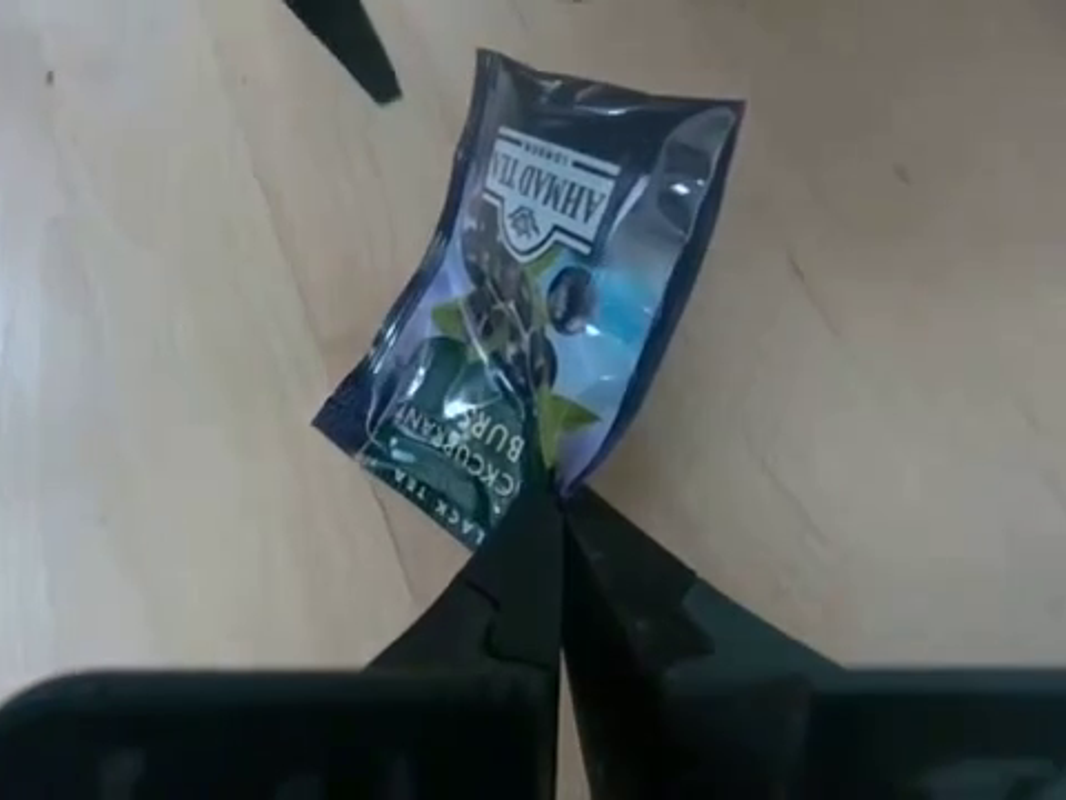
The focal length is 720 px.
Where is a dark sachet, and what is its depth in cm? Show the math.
Location: (509, 365)
Endpoints: (432, 514), (622, 90)
Span in pixels = √((622 - 432)² + (514 - 90)²) = 465 px
True span ≈ 7.3 cm
Depth = focal length · true span / span in pixels = 720 · 7.3 / 465 = 11.3 cm
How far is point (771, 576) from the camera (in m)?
0.107
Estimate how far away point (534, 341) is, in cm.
10.7
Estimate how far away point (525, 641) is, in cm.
6.1
